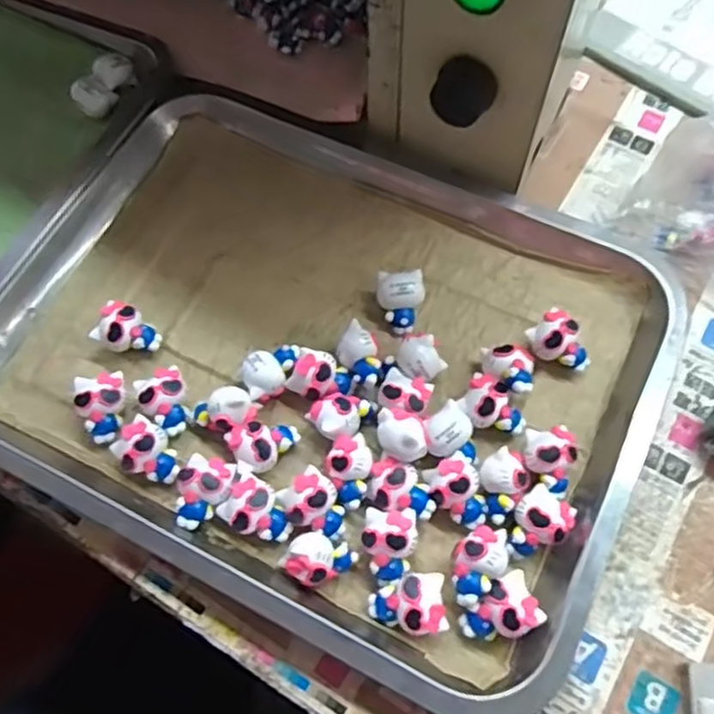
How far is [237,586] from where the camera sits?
0.322 meters

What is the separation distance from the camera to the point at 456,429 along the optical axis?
332 millimetres

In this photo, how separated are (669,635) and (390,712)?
0.133 m

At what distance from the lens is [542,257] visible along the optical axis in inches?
15.42

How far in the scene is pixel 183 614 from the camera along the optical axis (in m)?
0.319

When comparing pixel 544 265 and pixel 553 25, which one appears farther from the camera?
pixel 544 265

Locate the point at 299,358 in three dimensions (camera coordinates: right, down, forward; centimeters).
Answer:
(-3.0, 0.1, 34.9)

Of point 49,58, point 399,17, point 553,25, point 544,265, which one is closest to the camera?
point 553,25

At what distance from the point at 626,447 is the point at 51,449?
292 mm

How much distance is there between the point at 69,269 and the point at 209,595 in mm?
204

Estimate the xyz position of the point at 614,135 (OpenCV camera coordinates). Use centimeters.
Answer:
(16.5, -14.2, 43.5)

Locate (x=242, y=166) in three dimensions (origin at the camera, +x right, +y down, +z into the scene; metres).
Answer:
(-0.072, -0.119, 0.424)

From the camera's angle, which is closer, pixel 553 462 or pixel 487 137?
pixel 553 462

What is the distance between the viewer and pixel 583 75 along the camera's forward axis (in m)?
0.452

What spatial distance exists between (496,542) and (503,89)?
224 millimetres

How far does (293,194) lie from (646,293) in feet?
0.696

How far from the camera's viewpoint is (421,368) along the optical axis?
346 millimetres

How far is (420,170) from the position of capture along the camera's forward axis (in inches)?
16.64

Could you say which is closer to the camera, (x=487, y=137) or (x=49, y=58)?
(x=487, y=137)

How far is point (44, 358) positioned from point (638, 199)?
344 millimetres

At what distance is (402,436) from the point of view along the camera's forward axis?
12.46 inches

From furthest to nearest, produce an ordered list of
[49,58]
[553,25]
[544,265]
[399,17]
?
[49,58] > [544,265] > [399,17] > [553,25]

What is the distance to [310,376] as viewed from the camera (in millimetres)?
344
